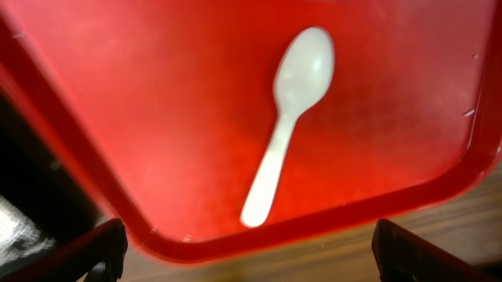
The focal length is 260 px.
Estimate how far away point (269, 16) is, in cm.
14.4
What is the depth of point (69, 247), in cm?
7.0
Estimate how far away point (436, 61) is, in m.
0.17
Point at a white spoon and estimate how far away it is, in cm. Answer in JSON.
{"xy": [302, 81], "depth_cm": 15.8}
